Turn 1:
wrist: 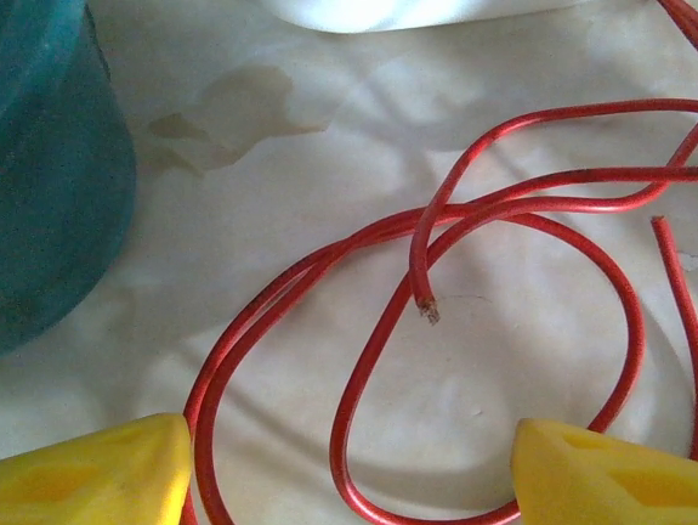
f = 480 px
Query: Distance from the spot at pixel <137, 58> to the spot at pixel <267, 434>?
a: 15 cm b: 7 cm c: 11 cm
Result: c
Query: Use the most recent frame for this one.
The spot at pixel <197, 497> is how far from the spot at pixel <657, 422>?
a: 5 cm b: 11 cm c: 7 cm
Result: b
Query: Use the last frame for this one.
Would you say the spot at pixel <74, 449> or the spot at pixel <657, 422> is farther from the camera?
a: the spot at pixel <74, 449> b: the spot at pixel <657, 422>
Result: b
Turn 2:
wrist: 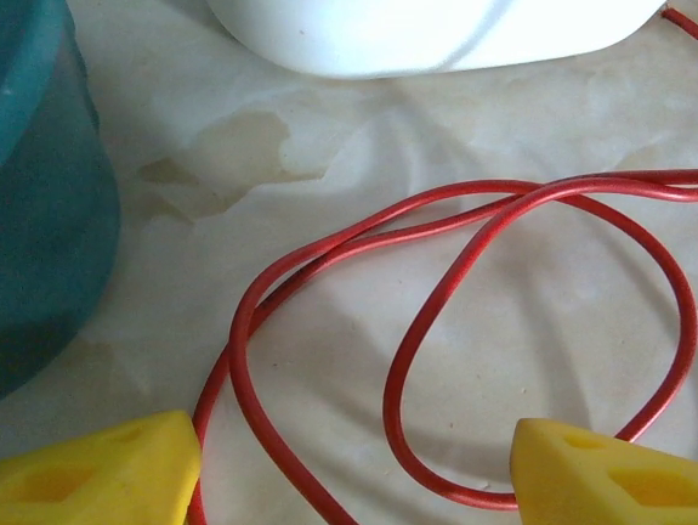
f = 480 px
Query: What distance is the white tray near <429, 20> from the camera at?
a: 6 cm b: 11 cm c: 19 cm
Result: b
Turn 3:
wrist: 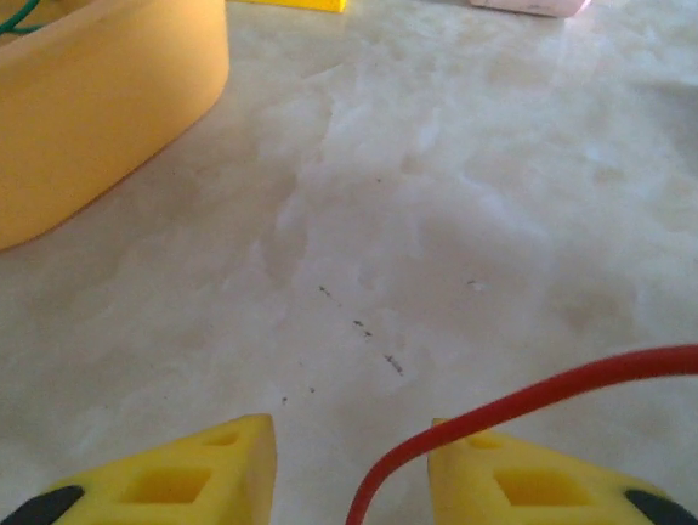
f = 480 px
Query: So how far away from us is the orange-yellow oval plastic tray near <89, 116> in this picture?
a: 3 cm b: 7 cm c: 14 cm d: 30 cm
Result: c
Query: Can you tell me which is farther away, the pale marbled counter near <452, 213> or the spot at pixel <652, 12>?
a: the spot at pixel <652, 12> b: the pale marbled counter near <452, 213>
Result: a
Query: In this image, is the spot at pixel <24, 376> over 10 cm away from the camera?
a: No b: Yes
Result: b
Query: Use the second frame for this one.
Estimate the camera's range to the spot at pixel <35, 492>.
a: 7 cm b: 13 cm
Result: a
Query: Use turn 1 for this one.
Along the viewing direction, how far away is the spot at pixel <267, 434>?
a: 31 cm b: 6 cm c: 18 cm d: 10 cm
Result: d
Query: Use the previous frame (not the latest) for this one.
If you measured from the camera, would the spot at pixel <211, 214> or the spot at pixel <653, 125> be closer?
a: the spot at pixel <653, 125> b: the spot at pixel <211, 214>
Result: b
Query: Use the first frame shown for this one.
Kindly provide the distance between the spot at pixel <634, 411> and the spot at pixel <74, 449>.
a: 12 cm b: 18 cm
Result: a
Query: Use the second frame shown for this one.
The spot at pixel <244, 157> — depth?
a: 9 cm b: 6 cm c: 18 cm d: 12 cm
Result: d
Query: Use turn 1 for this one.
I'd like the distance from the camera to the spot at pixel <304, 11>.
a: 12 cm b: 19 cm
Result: a
